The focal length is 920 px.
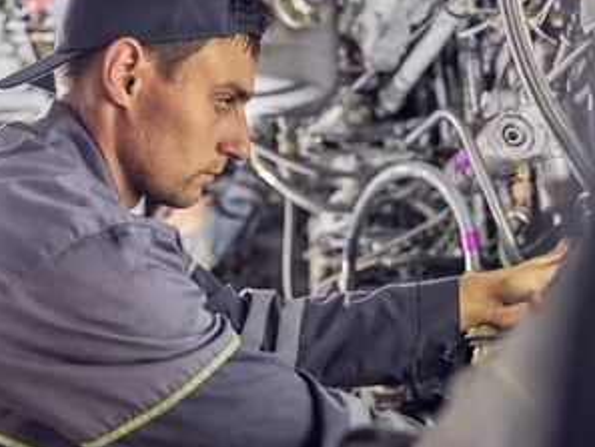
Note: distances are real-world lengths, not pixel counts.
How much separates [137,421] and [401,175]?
51.0 inches

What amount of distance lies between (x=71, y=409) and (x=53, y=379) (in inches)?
1.4

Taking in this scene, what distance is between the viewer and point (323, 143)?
3.21m

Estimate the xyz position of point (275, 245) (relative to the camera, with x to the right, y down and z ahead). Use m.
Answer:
(-0.11, 0.11, 4.42)

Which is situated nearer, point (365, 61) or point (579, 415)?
point (579, 415)

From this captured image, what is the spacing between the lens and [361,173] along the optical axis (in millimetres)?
3088

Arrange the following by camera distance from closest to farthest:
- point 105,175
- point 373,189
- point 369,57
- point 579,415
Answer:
point 579,415 → point 105,175 → point 373,189 → point 369,57

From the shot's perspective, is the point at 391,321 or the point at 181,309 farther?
the point at 391,321

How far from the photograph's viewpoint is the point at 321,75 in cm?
308

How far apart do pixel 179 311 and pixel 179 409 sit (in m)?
0.10

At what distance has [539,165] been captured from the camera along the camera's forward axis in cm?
182

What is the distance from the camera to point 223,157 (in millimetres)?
1377

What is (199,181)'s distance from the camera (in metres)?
1.38

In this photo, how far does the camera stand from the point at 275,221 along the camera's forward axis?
4456mm

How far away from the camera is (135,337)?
0.93 meters

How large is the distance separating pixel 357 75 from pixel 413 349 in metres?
2.00

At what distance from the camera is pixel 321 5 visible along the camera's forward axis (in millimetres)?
3031

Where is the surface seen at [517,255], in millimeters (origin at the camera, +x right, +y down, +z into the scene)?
(381, 56, 1653)

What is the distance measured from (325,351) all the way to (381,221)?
1.62 m

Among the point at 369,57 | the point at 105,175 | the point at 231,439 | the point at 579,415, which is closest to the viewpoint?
the point at 579,415

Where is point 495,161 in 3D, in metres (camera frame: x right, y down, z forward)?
(0.40, -0.13, 1.92)

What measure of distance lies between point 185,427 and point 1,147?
509 millimetres

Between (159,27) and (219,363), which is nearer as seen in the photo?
(219,363)
